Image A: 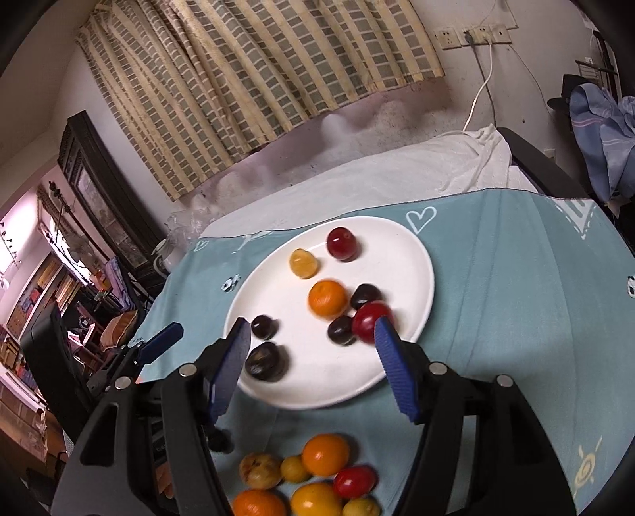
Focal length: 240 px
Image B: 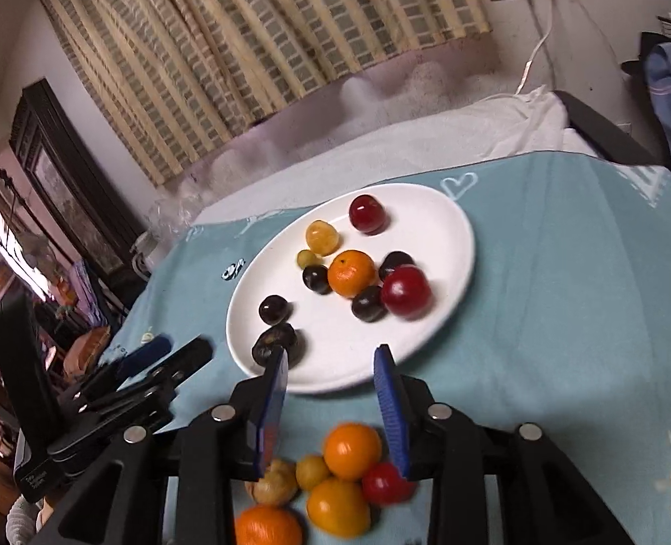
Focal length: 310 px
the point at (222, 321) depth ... 14.7 inches
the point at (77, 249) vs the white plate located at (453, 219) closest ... the white plate located at (453, 219)
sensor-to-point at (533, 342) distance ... 6.6 inches
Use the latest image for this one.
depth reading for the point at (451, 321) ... 8.7 inches
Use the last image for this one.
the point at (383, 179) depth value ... 16.6 inches
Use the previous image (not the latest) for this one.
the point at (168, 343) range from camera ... 7.7 inches
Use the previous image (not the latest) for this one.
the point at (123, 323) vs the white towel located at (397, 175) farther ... the point at (123, 323)
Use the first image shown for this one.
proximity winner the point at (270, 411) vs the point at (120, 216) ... the point at (270, 411)
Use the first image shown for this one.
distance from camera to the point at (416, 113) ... 30.6 inches
